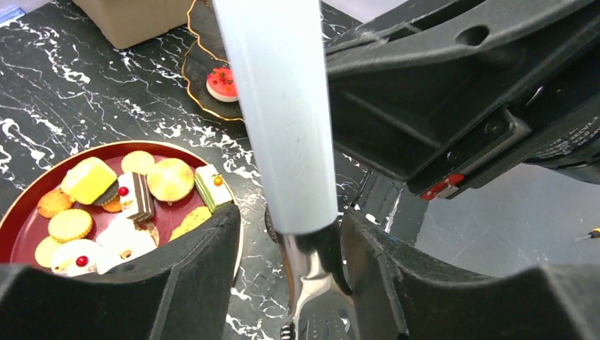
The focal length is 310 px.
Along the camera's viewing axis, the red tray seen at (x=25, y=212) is 0.40 meters out.
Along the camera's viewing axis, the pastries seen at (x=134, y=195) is 0.41 meters out.
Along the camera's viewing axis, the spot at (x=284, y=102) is 0.07 meters out.
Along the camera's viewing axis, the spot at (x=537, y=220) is 0.59 meters out.
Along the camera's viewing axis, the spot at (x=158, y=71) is 0.57 meters out.
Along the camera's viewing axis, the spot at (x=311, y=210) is 0.09 meters out.
